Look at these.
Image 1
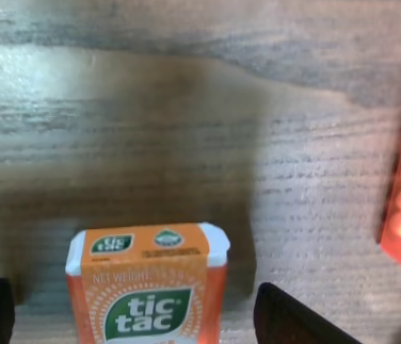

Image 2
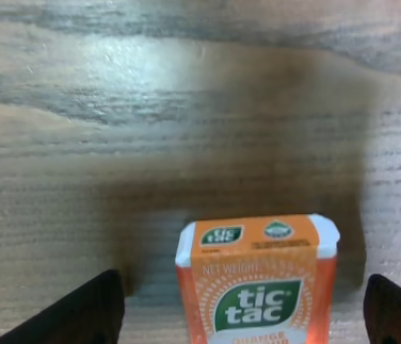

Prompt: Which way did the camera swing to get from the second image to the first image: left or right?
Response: right

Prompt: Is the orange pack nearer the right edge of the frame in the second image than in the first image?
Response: yes

